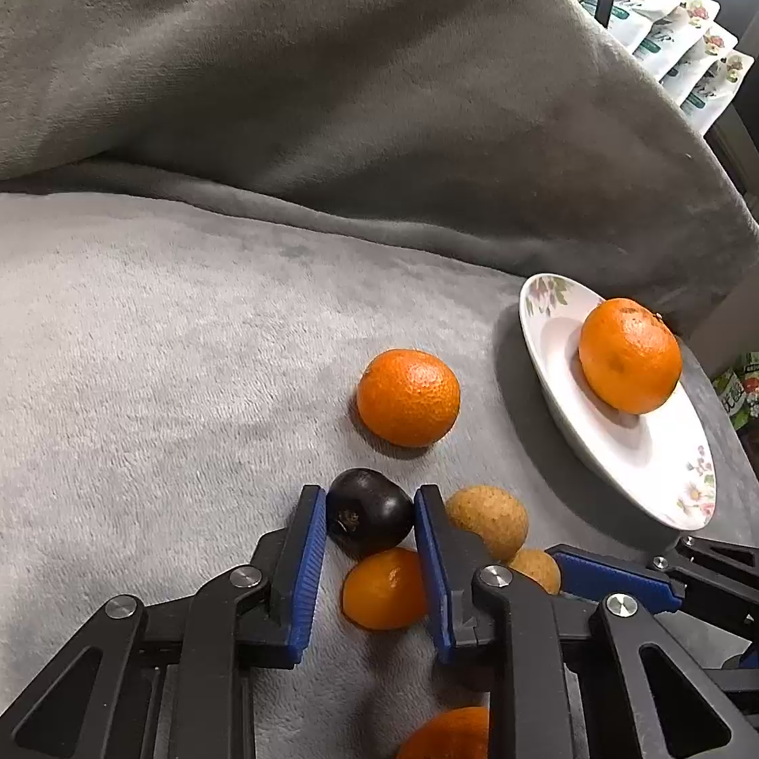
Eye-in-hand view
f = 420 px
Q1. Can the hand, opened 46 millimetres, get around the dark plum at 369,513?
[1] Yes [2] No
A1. [1] Yes

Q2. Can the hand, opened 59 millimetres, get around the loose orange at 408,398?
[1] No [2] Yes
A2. [2] Yes

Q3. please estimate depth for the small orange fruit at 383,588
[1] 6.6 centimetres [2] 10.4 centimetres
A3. [2] 10.4 centimetres

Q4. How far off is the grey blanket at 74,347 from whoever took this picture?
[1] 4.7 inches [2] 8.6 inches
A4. [1] 4.7 inches

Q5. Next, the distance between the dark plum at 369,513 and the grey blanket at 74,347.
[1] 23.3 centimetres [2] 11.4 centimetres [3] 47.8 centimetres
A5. [2] 11.4 centimetres

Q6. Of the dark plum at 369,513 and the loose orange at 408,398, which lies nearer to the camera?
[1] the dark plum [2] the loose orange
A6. [1] the dark plum

